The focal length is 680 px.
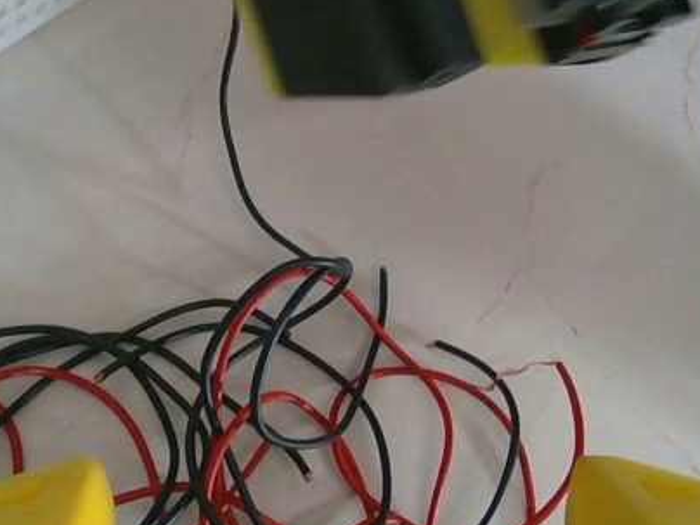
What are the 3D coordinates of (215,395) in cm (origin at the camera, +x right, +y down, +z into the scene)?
(-4.6, 4.5, 23.3)

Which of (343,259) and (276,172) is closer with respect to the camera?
(343,259)

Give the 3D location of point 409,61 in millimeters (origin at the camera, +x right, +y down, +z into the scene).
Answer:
(13, -44, 148)

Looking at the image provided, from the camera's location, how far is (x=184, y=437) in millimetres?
241

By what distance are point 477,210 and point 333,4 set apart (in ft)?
0.59

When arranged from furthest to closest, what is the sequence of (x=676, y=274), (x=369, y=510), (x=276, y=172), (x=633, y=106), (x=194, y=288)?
1. (x=633, y=106)
2. (x=676, y=274)
3. (x=276, y=172)
4. (x=194, y=288)
5. (x=369, y=510)

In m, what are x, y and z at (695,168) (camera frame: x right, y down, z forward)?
(0.181, -0.049, 0.360)

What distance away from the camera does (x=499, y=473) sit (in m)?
0.26

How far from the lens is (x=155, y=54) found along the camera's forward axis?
31.2 cm

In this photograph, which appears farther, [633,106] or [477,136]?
[633,106]

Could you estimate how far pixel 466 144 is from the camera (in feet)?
1.09

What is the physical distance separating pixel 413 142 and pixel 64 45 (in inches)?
6.56

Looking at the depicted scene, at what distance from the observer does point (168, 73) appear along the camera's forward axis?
0.31 meters

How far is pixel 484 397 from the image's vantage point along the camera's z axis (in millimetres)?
273

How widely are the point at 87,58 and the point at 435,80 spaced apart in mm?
212

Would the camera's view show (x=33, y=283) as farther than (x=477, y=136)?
No

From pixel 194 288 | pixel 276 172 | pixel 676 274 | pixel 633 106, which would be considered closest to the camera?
pixel 194 288

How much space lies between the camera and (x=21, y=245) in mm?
258

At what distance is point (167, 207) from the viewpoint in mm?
279

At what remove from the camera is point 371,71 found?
0.491 ft

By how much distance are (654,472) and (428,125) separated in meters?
0.26

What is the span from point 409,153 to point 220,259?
0.345 ft

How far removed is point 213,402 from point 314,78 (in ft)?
0.40
